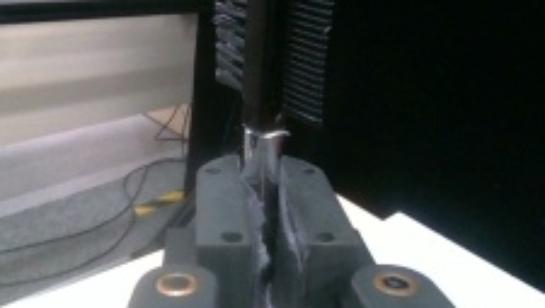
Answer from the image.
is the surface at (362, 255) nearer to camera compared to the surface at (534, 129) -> yes
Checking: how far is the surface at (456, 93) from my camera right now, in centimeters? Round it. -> 116
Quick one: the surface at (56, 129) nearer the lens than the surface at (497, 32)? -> no
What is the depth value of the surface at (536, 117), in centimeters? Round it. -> 106
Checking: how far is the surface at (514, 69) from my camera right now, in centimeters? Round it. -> 107
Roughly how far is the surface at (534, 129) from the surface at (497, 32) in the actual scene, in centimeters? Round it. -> 20
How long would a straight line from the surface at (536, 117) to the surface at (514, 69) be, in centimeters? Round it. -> 10
